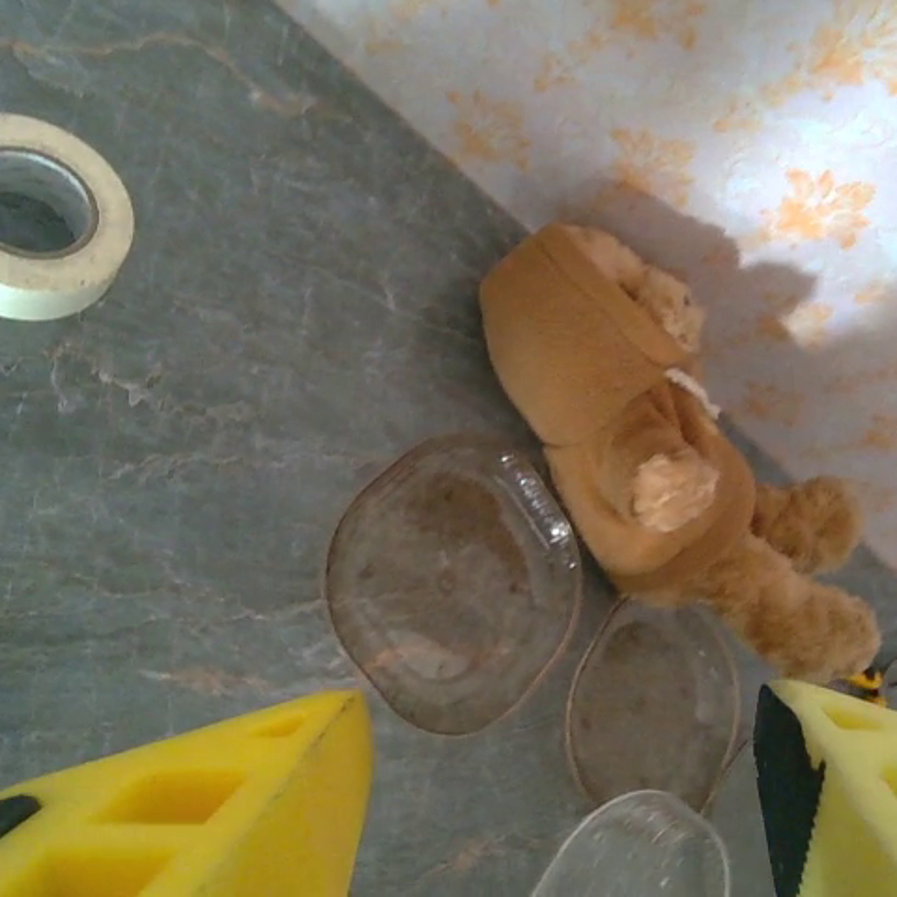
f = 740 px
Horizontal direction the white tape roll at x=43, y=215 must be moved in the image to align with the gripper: right.
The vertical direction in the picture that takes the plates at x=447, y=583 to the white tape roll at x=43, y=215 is up.
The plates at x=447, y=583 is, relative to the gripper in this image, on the left.
